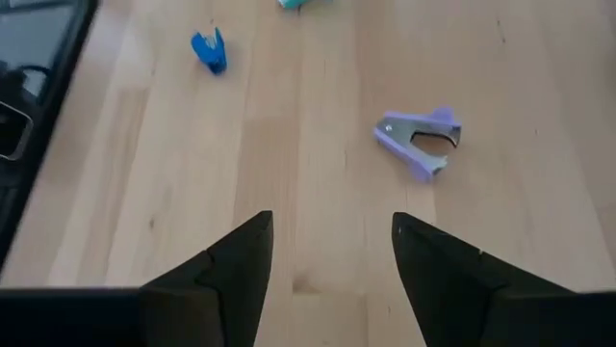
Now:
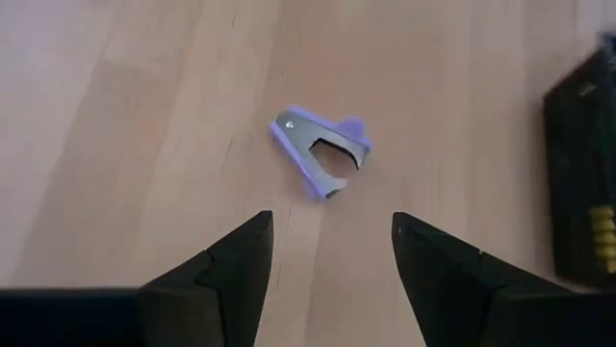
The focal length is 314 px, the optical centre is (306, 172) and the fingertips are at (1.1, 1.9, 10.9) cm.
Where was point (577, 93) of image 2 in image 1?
out of view
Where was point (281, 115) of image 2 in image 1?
[380, 121]
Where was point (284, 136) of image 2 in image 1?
[386, 136]
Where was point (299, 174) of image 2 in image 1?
[406, 162]
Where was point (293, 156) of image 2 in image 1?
[397, 150]
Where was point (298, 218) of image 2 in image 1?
[414, 199]
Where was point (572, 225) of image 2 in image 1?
out of view
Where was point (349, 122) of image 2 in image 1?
[438, 112]
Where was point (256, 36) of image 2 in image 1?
[345, 70]
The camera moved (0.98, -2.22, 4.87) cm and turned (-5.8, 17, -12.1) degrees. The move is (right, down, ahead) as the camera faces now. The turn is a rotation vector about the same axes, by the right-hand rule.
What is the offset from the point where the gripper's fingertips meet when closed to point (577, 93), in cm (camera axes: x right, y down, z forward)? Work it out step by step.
Same point in image 1: out of view, so can't triangulate
Depth ~ 19.2 cm
Right of the camera ~ 16.8 cm
Down from the camera ~ -4.9 cm
From the fingertips = (right, down, depth) - fingertips = (16.8, -4.9, 19.2) - (1.1, 1.9, 10.9) = (15.7, -6.8, 8.3) cm
Between the fingers? no
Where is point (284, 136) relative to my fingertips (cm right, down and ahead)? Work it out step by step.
Same point in image 1: (386, 136)
Lens distortion: small
With the camera's turn undone = (386, 136) rotated by (5.8, -17, 12.1) degrees = (301, 113)
Disparity in y = 113 - 136 = -23 px
Pixels from centre = 113 - 172 = -59 px
Depth = (focal length * move down - pixels from centre * move ahead) / disparity = (314 * (-2.22) - (-59) * 4.87) / (-23) = (-697.08 - (-287.33)) / (-23) = -409.75 / (-23) = 17.8 cm
Right of the camera = (x - centre x) * depth / focal length = (284 - 306) * 17.8 / 314 = -1.2 cm
Down from the camera = (y - centre y) * depth / focal length = (136 - 172) * 17.8 / 314 = -2.0 cm
From the fingertips = (right, down, depth) - fingertips = (-1.2, -2.0, 17.8) - (1.1, 1.9, 10.9) = (-2.3, -3.9, 6.9) cm
Between the fingers? no
